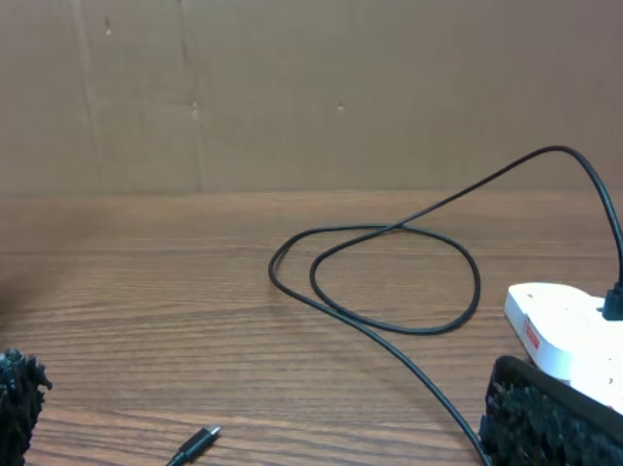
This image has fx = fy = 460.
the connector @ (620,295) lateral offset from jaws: Right 21 cm
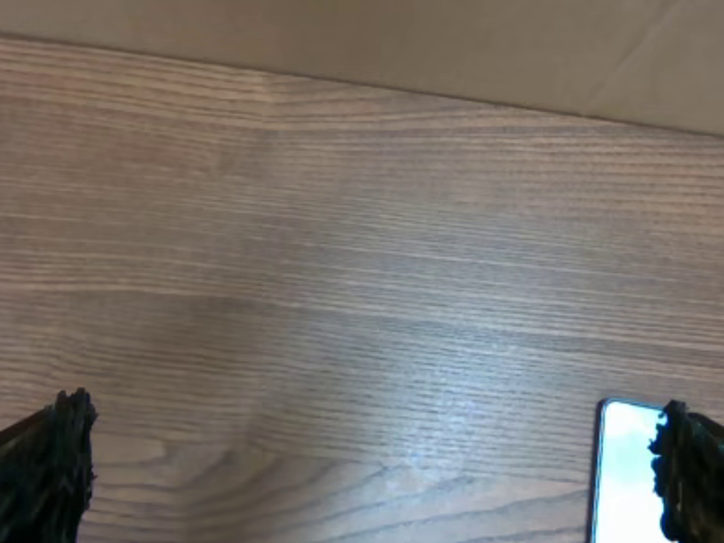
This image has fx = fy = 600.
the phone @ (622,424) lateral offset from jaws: Right 15 cm
